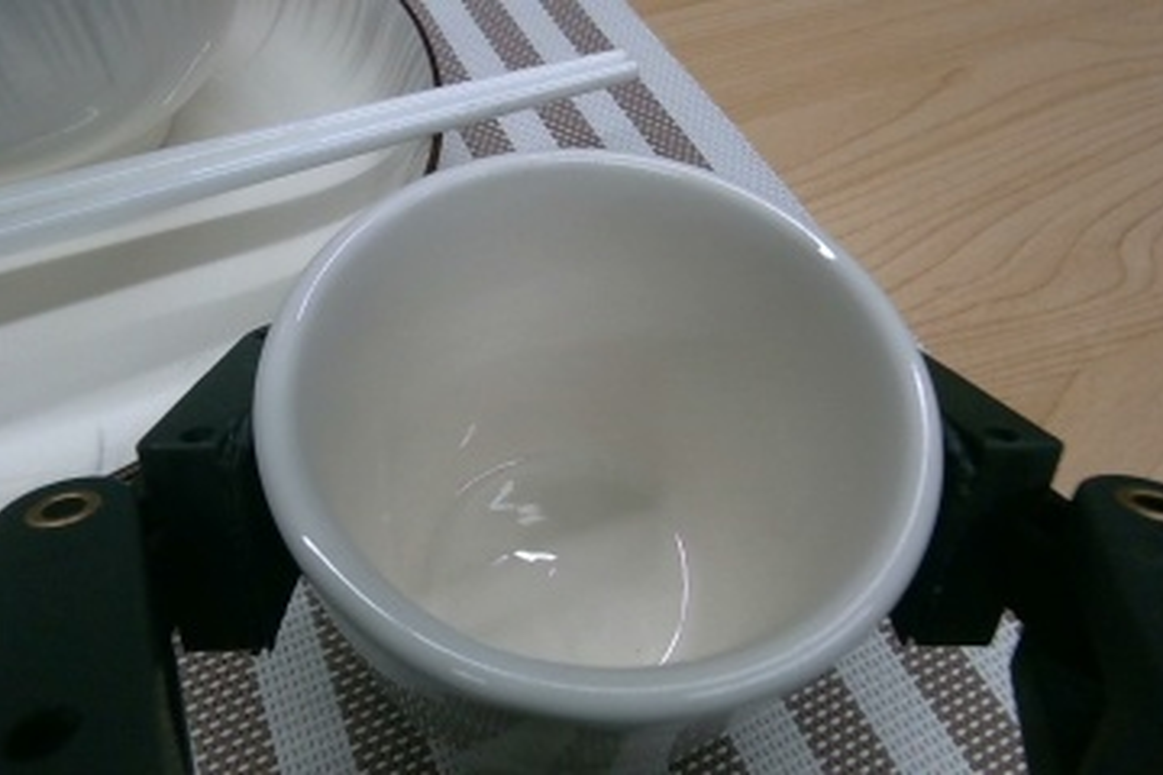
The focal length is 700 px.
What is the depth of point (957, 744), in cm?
11.5
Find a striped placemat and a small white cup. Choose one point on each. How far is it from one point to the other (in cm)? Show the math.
Striped placemat: at (870, 712), depth ≈ 11.7 cm
Small white cup: at (596, 437), depth ≈ 11.8 cm
Gap in the image plane ≈ 6.5 cm
Depth gap = 11.8 - 11.7 = 0.1 cm
Distance = sqrt(gap in the image plane^2 + depth gap^2) = sqrt(6.5^2 + 0.1^2) = 6.5 cm
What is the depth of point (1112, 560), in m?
0.062
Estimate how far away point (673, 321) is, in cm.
10.0
